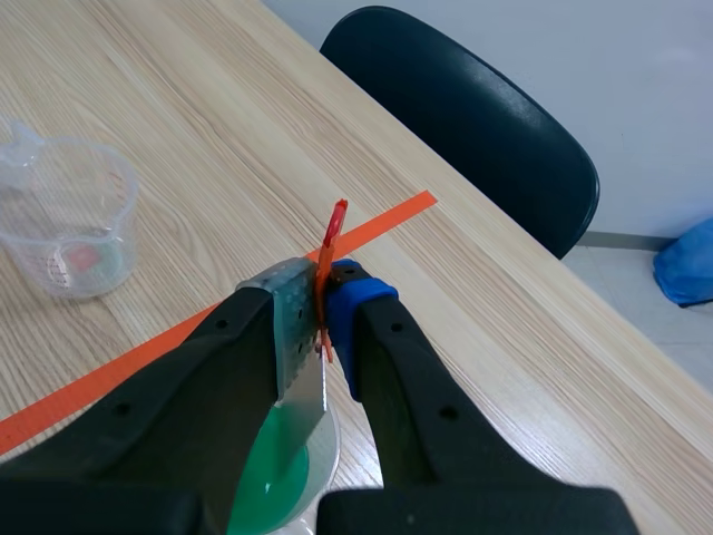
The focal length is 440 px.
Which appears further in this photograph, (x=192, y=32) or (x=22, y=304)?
(x=192, y=32)

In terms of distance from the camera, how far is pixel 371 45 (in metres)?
0.582

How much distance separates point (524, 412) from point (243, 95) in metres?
0.446

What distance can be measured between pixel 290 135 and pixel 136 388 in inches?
17.76

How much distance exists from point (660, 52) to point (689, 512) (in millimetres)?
1022

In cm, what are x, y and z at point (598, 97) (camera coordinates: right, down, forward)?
(58.1, -41.4, 106.5)

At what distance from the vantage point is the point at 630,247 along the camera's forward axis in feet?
5.416

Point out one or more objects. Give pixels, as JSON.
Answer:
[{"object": "red clip", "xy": [332, 229]}]

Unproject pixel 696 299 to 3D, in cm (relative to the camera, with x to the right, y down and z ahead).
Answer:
(119.3, 12.2, 153.9)

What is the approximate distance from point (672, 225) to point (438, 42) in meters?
1.438

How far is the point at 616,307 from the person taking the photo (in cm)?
149.8

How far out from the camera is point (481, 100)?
1.761ft

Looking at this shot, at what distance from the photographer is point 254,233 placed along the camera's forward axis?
39.6cm

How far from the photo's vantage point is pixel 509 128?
1.714ft

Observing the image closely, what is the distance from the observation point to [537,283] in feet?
1.479

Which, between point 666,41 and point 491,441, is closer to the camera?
point 491,441

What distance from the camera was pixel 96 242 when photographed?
0.261 m

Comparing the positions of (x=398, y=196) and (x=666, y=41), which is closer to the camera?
(x=398, y=196)
